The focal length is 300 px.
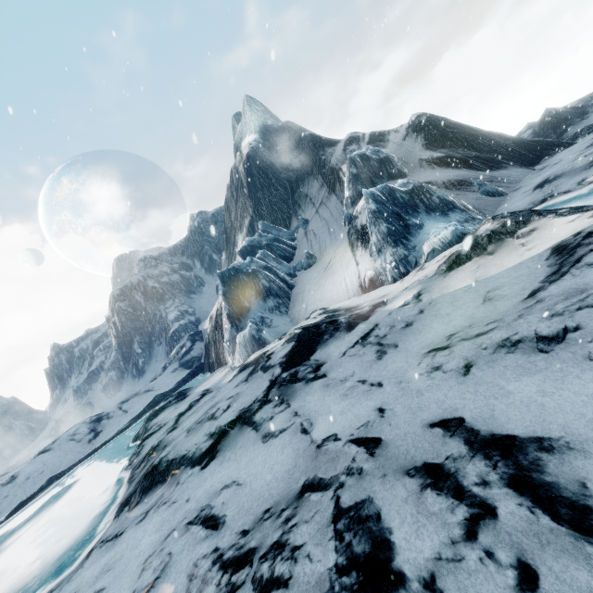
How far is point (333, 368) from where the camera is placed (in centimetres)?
965

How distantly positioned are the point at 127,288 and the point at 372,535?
75894 mm

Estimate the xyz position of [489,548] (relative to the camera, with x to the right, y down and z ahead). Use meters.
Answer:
(1.83, 2.40, 2.81)

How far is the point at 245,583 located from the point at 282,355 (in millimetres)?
8792

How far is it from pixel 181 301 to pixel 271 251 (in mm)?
37952

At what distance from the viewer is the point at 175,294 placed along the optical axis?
65438mm

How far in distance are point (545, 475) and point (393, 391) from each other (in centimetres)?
340

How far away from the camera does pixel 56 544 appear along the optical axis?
40.2 ft

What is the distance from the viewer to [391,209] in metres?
19.9

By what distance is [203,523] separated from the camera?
6055mm

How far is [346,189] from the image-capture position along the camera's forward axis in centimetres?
2850

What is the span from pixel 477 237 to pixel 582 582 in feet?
38.0

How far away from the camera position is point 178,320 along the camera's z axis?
5644 centimetres

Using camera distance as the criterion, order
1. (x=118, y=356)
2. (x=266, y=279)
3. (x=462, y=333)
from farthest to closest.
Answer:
(x=118, y=356) → (x=266, y=279) → (x=462, y=333)

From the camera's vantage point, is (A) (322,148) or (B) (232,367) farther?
(A) (322,148)

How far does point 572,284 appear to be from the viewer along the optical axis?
6.09 metres

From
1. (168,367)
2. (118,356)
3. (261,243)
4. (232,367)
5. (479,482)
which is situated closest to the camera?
(479,482)

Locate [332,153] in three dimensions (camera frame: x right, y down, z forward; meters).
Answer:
(4.55, -18.26, 37.81)

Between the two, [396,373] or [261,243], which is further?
[261,243]

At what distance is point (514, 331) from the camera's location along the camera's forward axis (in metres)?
5.92

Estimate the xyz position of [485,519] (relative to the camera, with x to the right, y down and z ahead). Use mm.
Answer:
(1951, 2306, 3068)

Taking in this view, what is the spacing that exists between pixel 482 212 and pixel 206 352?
91.7 ft

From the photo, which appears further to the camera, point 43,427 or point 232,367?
point 43,427
